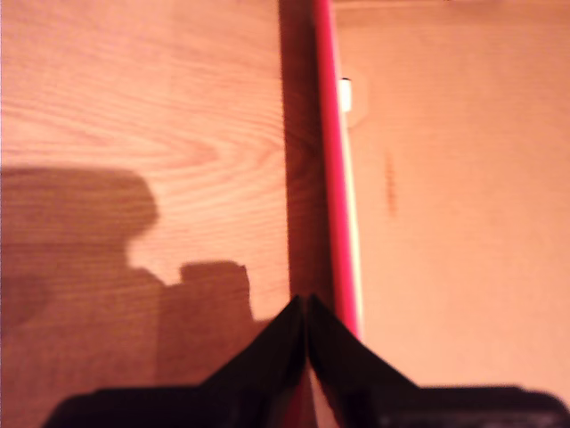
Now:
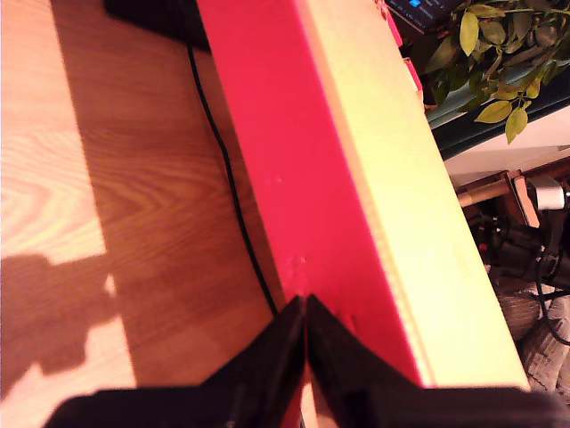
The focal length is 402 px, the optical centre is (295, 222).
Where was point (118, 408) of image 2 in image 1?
on the gripper
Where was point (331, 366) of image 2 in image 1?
on the gripper
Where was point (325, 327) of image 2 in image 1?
on the gripper
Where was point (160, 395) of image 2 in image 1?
on the gripper
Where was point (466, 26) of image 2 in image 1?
out of view
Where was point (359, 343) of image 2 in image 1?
on the gripper
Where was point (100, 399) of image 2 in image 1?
on the gripper
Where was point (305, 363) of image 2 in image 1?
on the gripper
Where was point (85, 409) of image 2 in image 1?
on the gripper
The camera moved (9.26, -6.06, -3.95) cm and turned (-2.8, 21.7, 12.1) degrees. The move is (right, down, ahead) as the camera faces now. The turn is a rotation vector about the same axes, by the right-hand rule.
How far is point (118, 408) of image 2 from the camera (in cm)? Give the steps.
Same point in image 1: it moves with the camera, so can't triangulate
Depth: about 5.5 cm
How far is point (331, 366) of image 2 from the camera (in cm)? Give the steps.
Same point in image 1: it moves with the camera, so can't triangulate
Depth: about 8.7 cm
